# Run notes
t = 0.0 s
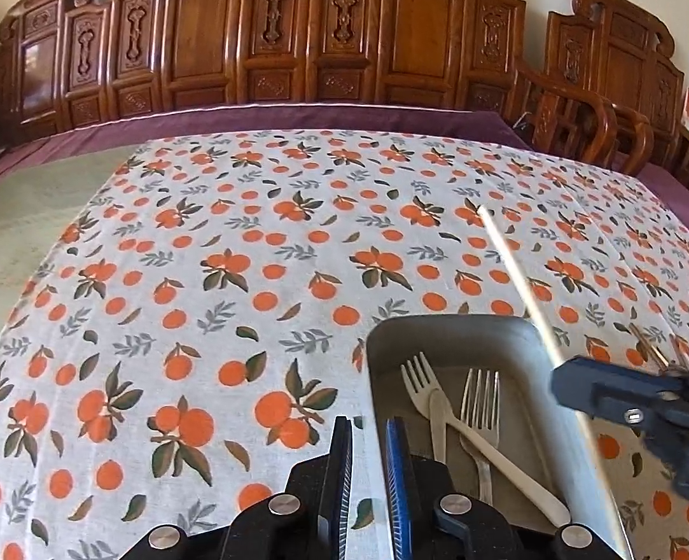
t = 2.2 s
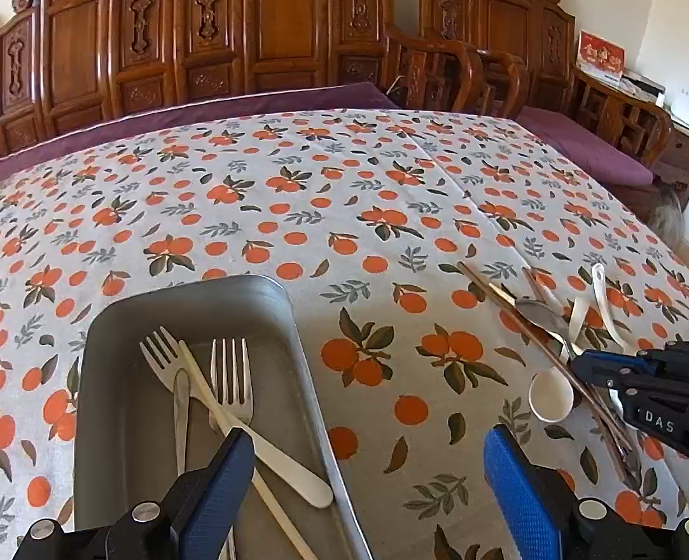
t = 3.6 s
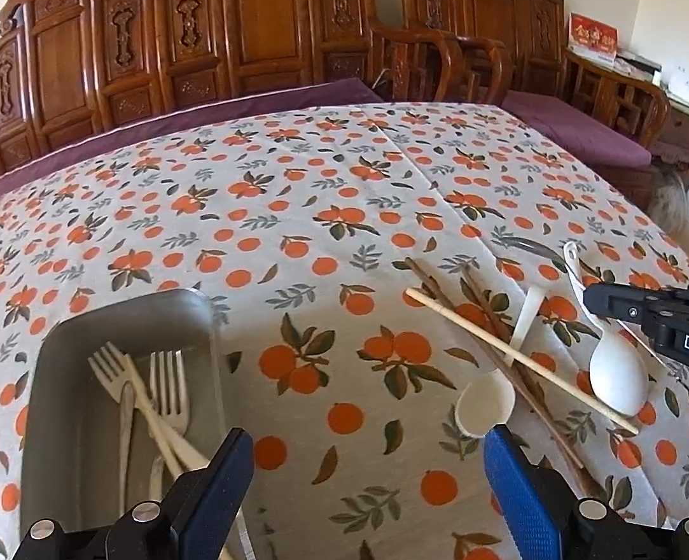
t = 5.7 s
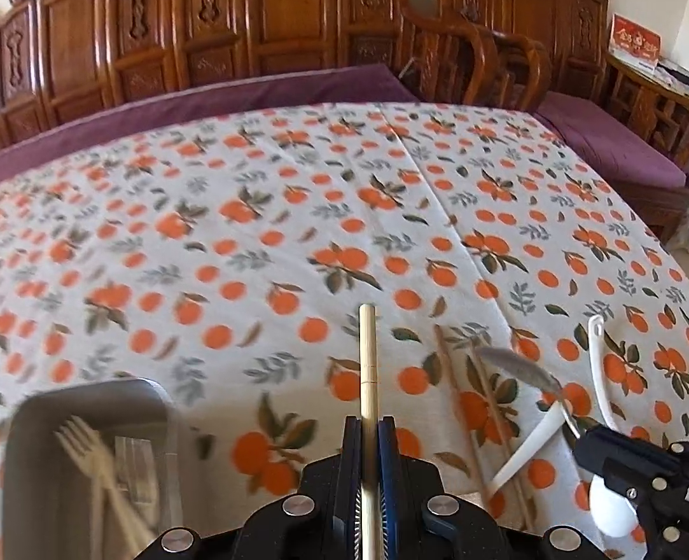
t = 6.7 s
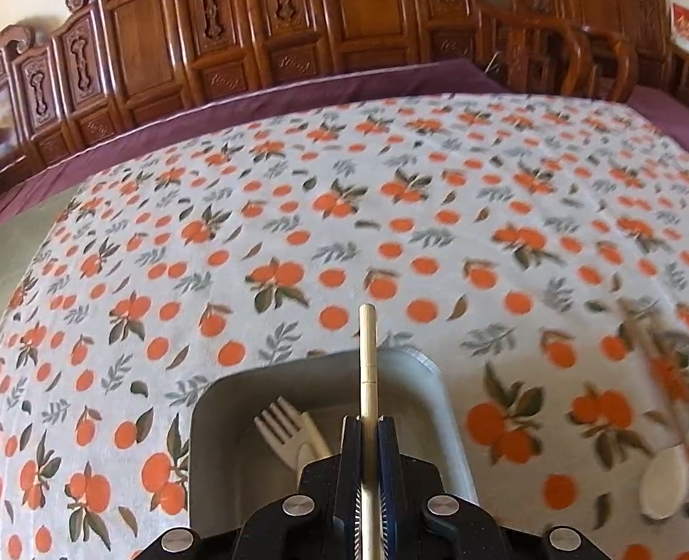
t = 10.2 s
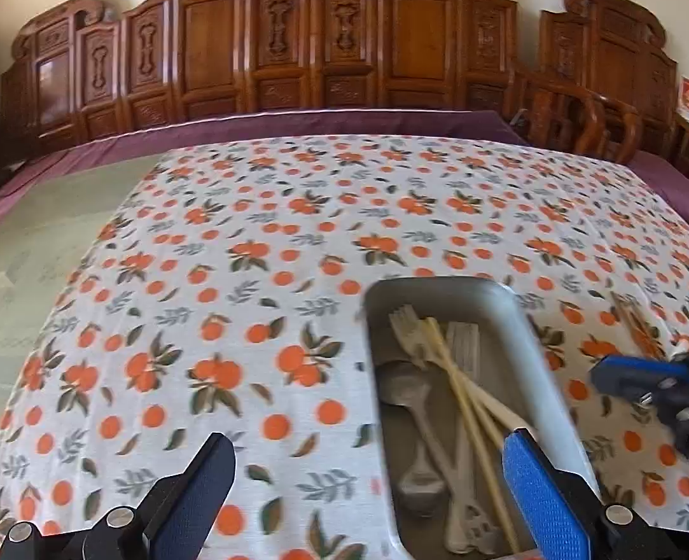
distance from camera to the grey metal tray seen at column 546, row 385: 23.1 cm
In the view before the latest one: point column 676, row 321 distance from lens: 22.7 cm
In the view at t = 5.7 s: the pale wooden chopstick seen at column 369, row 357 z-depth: 13.1 cm
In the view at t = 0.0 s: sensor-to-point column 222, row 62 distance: 109.7 cm
